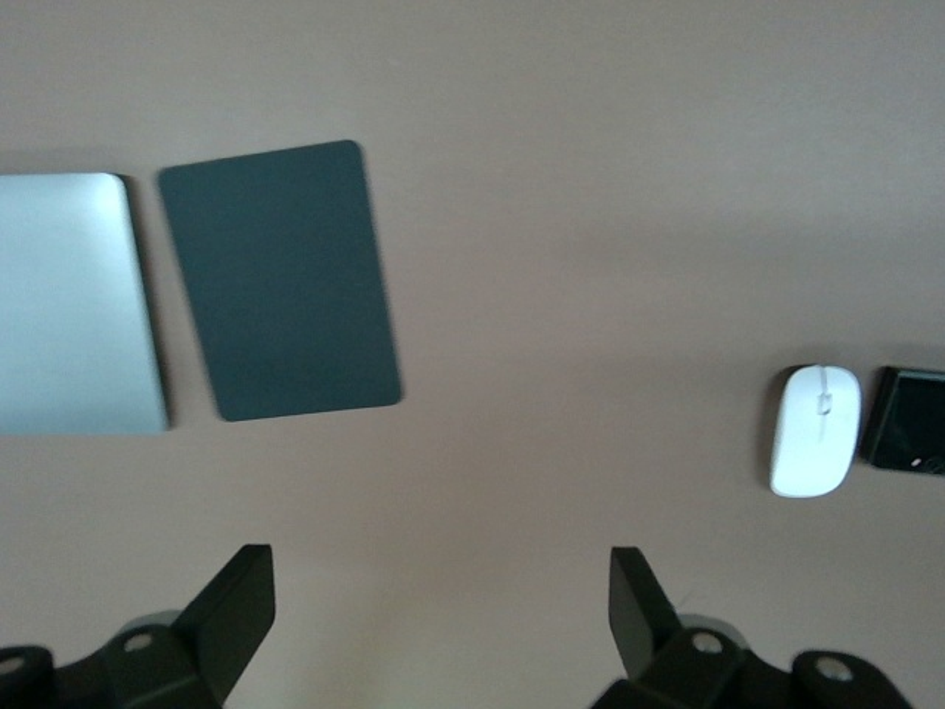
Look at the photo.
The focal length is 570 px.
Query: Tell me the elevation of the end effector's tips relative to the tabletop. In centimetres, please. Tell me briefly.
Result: I'd estimate 30.5 centimeters.
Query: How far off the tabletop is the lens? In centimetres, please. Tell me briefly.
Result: It's 44.6 centimeters up.
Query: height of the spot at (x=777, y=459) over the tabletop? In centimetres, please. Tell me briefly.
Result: It's 1.8 centimeters up.
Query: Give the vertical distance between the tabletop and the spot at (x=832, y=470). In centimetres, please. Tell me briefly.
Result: It's 1.9 centimeters up.
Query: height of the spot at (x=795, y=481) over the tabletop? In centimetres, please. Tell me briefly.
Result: Its height is 1.7 centimeters.
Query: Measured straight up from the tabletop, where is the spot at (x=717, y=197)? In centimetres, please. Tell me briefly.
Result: It's 0.0 centimeters up.
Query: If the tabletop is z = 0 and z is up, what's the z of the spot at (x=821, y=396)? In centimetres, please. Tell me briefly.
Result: Its height is 1.9 centimeters.
